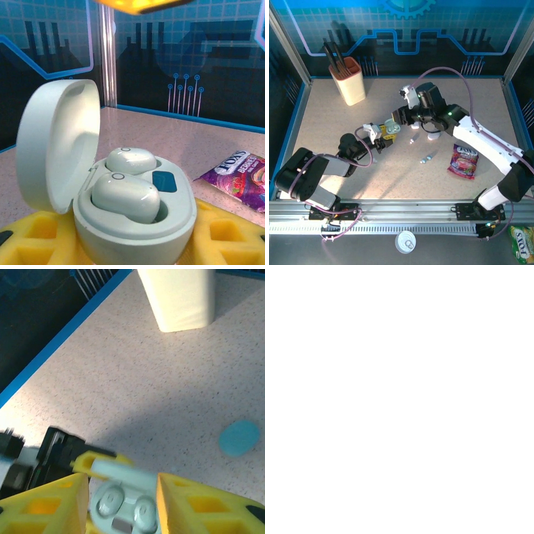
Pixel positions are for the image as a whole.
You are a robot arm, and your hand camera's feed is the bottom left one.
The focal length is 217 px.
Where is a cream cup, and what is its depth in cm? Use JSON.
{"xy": [179, 296], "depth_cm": 39.3}
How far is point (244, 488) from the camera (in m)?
0.302
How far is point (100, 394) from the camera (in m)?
0.480
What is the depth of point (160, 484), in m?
0.083
